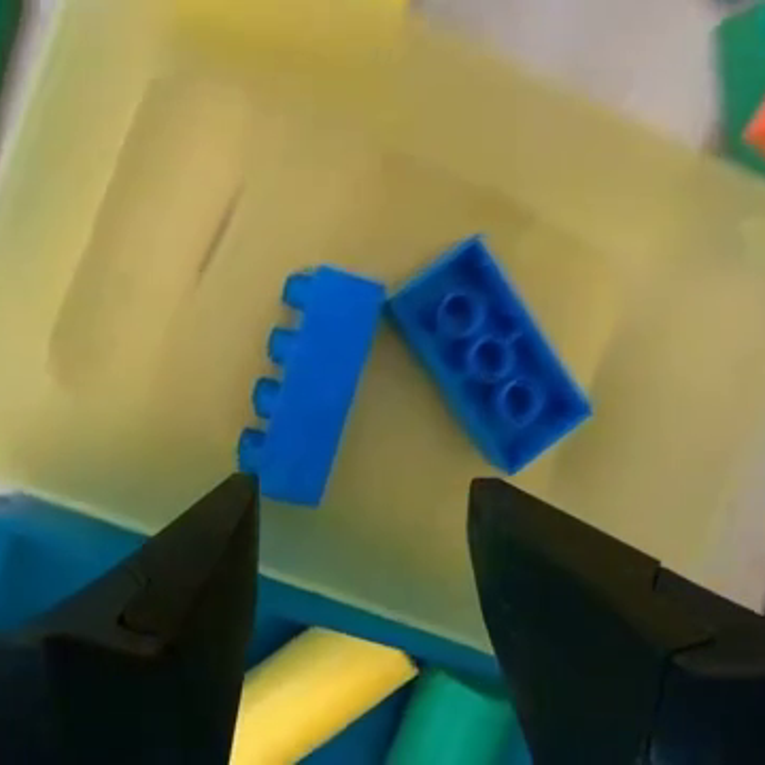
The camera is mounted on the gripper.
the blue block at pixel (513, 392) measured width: 3.3cm
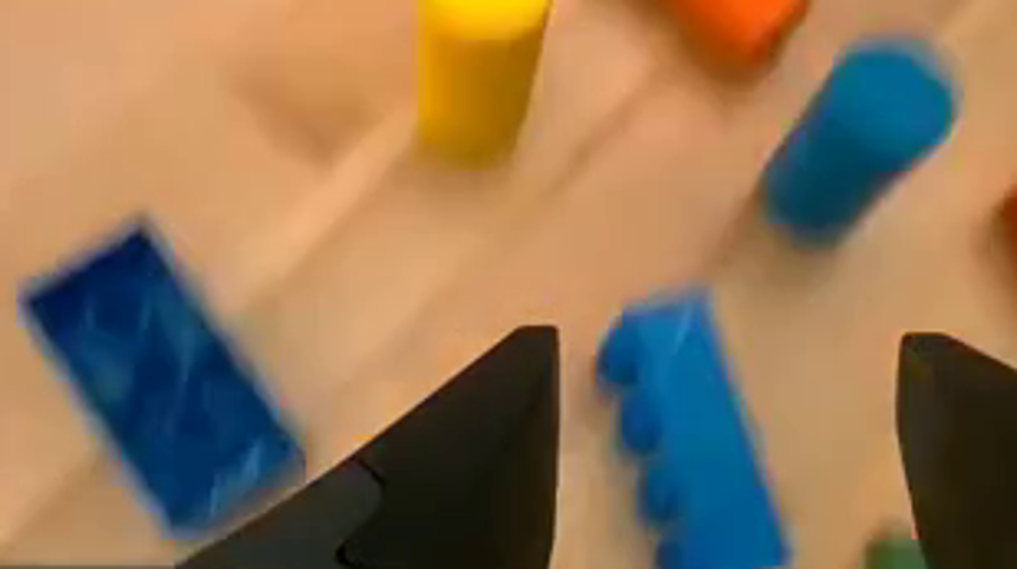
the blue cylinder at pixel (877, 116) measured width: 2.6cm
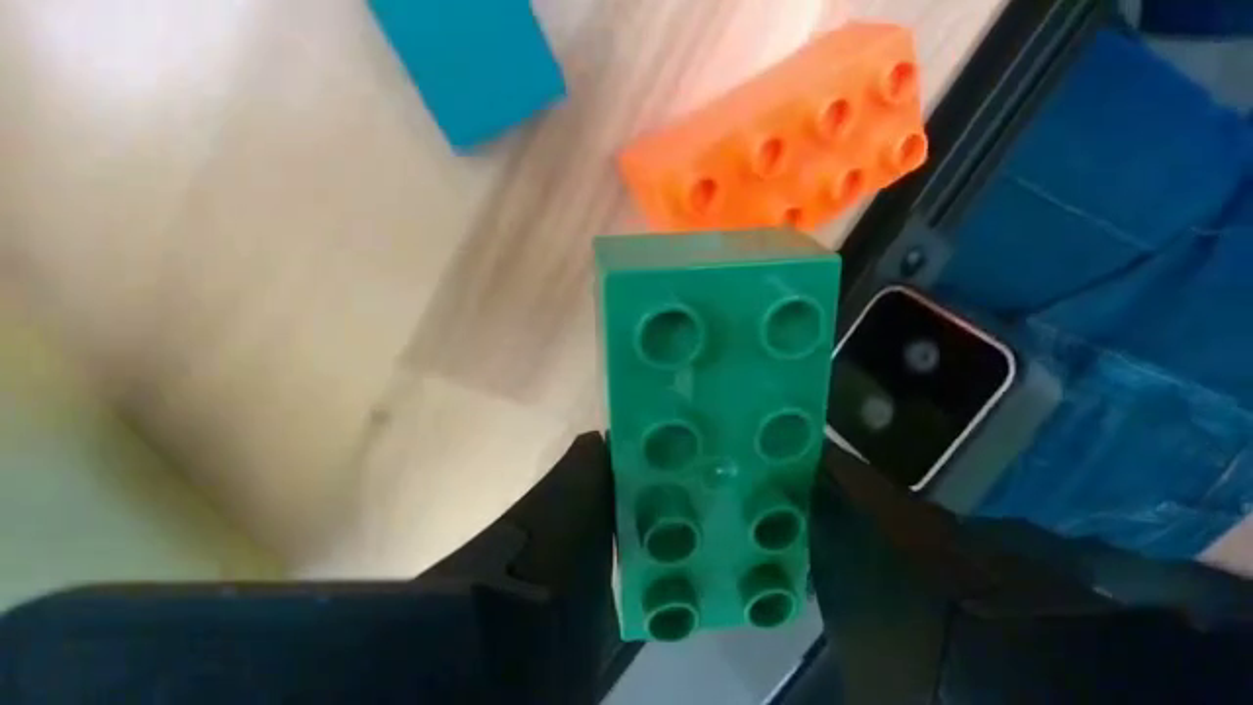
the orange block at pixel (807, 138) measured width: 3.5cm
